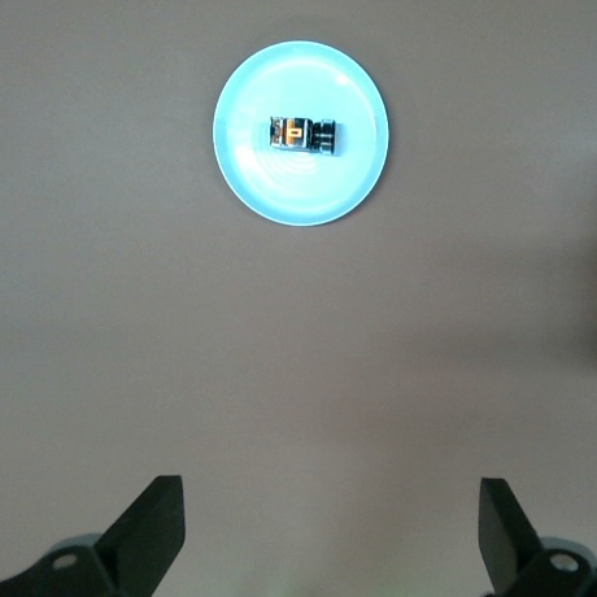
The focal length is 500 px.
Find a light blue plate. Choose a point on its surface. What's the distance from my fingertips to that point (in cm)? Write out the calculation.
Where the fingertips would meet: at (332, 505), depth ≈ 16.4 cm
Light blue plate: at (291, 79), depth ≈ 52.7 cm
Ahead = object depth − fingertip depth = 52.7 − 16.4 = 36.3 cm
Right of the fingertips ≈ -6.6 cm
Down from the fingertips ≈ -31.0 cm
Straight-line distance = √(ahead² + right² + down²) = √(36.3² + (-6.6)² + (-31.0)²) = 48.2 cm
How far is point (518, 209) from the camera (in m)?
0.556
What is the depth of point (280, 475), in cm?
63.4
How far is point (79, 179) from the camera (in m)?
0.559
